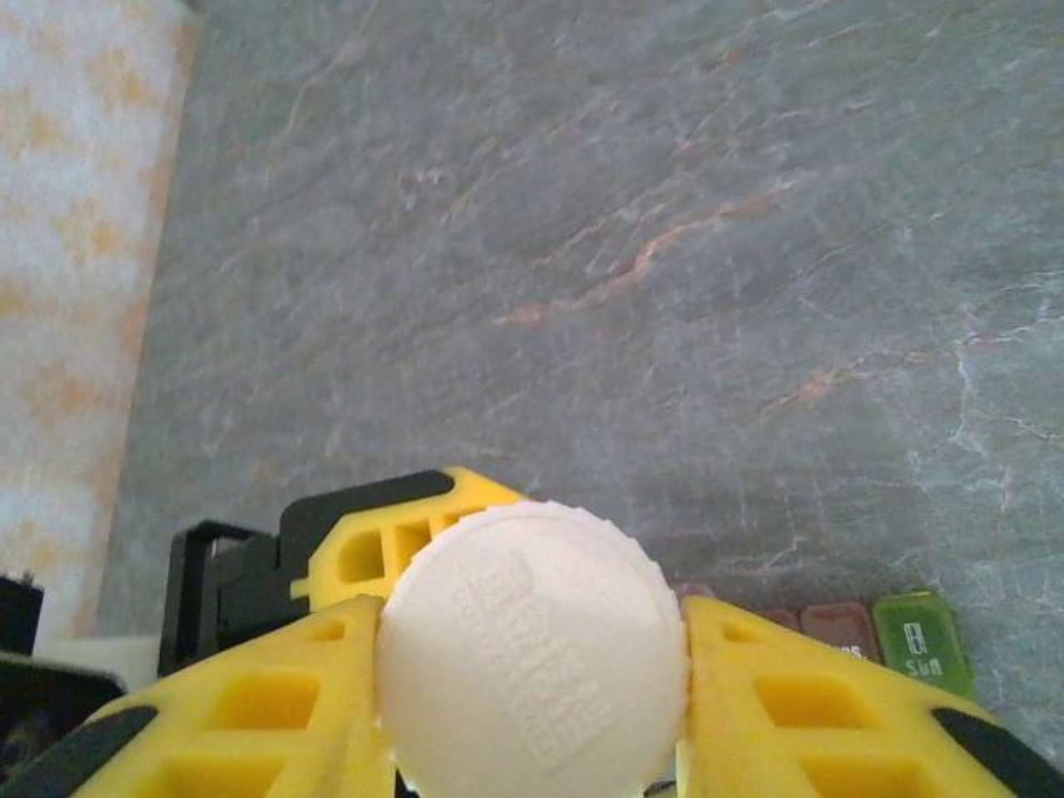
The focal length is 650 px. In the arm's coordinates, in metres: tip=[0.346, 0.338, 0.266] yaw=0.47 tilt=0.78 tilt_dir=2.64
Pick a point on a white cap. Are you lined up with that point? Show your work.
White cap: pixel (534, 649)
Where the gripper would land if lowered vertically: (541, 638)
Offset right in the picture ≈ 0.005 m
Offset up in the picture ≈ 0.001 m
Picture right, in the arm's axes = (cos(yaw), sin(yaw)) = (cos(0.47), sin(0.47)) = (0.892, 0.453)
Picture up, in the arm's axes = (-sin(yaw), cos(yaw)) = (-0.453, 0.892)
Move = offset right · picture right + offset up · picture up = 0.005 · (0.892, 0.453) + 0.001 · (-0.453, 0.892) = (0.004, 0.003) m
New position = tip + move = (0.346, 0.338) + (0.004, 0.003) = (0.350, 0.341) m
Distance to move = √(0.004² + 0.003²) = 0.005 m
Lined up (within 0.02 m)? 0.005 < 0.02, so yes
